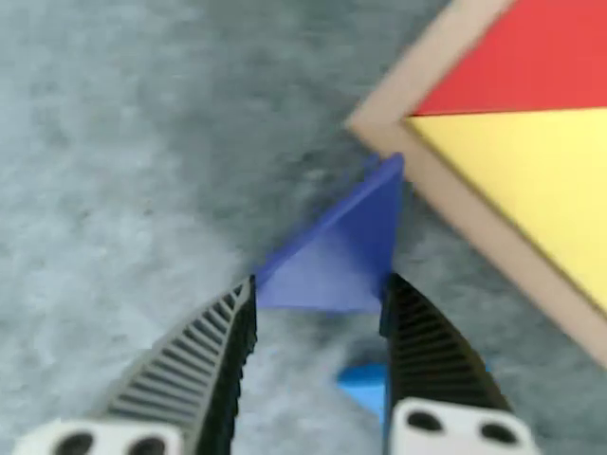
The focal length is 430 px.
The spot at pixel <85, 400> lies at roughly 15 cm from the camera.
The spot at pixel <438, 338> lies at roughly 10 cm from the camera.
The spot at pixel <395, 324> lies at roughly 10 cm from the camera.
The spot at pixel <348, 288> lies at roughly 13 cm from the camera.
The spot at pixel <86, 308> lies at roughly 14 cm from the camera.
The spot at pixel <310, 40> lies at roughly 12 cm from the camera.
